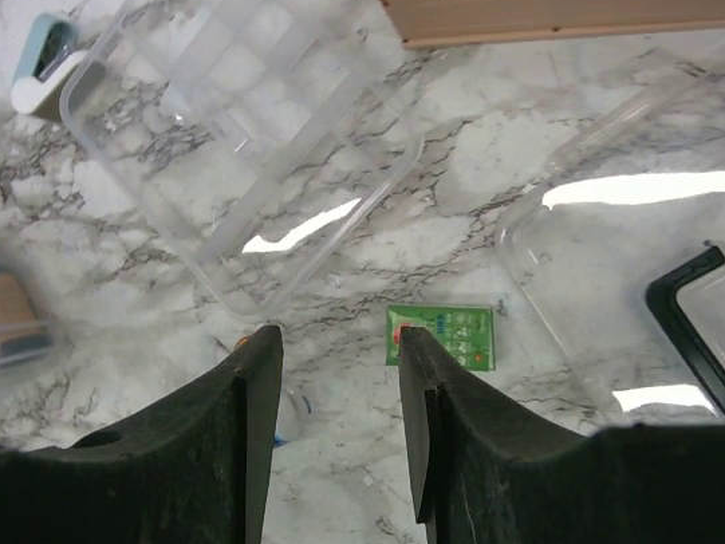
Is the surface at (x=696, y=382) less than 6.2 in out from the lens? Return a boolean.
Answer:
False
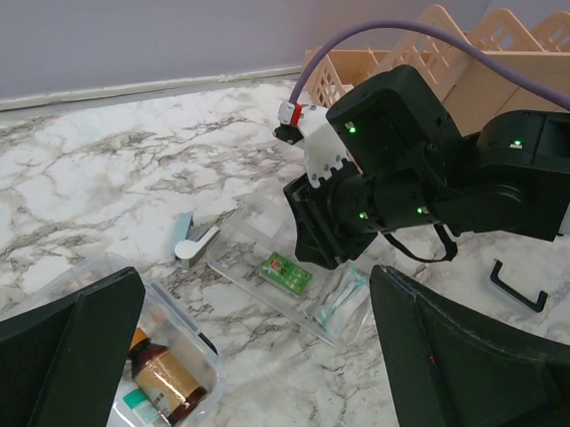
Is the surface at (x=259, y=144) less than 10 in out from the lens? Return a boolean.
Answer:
False
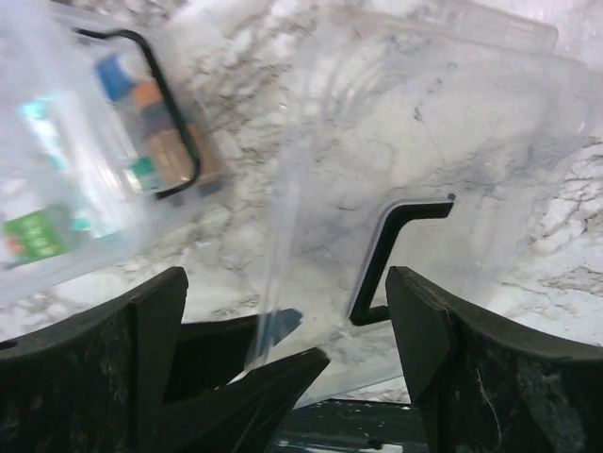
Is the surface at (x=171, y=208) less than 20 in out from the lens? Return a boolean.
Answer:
True
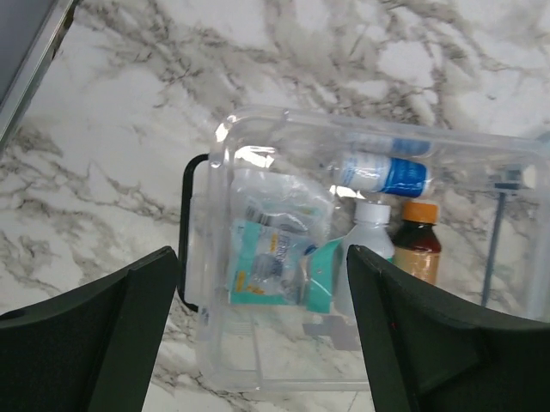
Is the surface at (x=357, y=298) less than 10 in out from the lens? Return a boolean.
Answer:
True
